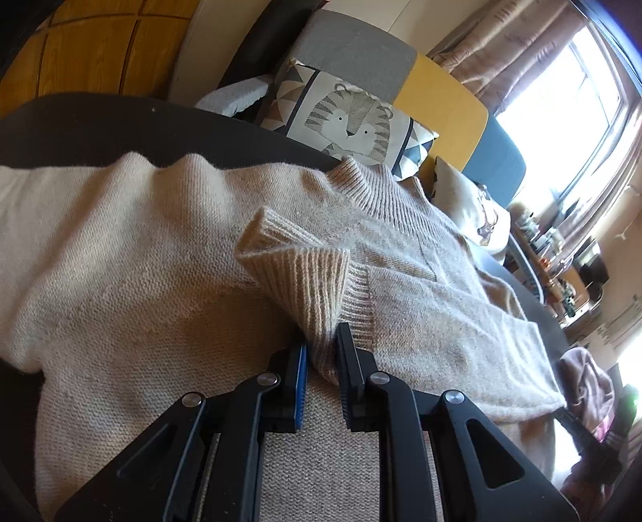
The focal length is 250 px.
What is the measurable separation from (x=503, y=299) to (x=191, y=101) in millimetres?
1287

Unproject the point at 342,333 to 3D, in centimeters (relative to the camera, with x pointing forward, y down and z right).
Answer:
(10.8, 3.0, 1.2)

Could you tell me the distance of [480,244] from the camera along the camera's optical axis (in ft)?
2.52

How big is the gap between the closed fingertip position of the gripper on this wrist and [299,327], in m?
0.02

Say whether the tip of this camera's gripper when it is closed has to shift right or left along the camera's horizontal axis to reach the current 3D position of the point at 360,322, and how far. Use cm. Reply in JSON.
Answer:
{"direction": "right", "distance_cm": 2.6}

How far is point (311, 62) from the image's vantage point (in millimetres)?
565

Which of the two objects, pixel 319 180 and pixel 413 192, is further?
pixel 413 192

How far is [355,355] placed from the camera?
0.09 metres

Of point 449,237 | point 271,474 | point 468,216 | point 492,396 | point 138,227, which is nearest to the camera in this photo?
point 271,474

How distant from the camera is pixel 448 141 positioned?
2.336 ft

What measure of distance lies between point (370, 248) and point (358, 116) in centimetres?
57.6

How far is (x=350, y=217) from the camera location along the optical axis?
202 mm

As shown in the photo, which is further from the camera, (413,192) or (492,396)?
(413,192)

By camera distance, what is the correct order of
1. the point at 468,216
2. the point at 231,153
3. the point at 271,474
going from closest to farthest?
1. the point at 271,474
2. the point at 231,153
3. the point at 468,216

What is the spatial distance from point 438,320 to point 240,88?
573 millimetres

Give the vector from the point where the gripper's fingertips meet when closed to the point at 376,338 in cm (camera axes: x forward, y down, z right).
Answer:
(0.6, 0.6, 3.6)

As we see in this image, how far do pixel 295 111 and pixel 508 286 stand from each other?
621 mm

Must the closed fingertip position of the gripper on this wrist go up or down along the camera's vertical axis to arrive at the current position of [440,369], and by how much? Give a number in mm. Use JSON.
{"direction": "down", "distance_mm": 30}

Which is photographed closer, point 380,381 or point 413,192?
point 380,381

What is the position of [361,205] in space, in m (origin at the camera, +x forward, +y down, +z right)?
(0.220, -0.058, 0.042)

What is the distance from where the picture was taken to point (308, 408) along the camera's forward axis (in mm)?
97

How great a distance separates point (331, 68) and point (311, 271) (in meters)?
0.78

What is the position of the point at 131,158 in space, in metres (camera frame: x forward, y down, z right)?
(0.122, -0.076, -0.128)

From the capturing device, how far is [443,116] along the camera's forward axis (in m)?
0.66

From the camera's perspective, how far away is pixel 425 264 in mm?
212

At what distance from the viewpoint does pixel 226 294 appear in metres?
0.12

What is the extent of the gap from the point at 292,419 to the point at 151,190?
0.513ft
